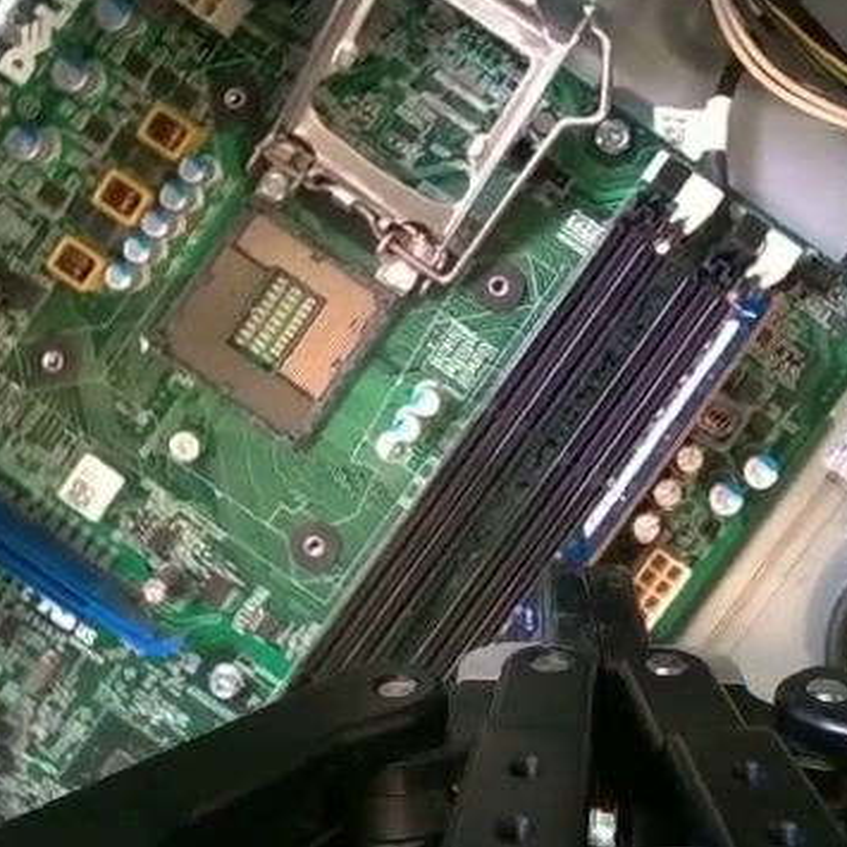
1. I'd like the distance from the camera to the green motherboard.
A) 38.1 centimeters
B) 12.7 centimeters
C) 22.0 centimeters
C
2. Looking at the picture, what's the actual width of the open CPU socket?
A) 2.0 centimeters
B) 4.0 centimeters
B
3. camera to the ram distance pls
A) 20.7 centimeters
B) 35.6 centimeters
A
